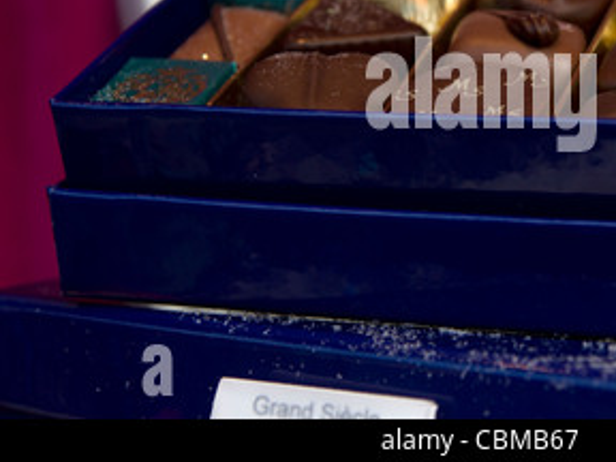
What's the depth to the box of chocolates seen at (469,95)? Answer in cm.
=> 31.3 centimetres.
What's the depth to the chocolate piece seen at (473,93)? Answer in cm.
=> 31.4 centimetres.
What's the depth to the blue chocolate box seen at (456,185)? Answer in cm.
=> 30.0 centimetres.
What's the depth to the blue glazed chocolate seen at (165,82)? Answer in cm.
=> 33.9 centimetres.
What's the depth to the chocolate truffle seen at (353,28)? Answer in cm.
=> 35.3 centimetres.
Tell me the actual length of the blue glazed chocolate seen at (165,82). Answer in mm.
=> 28 millimetres.
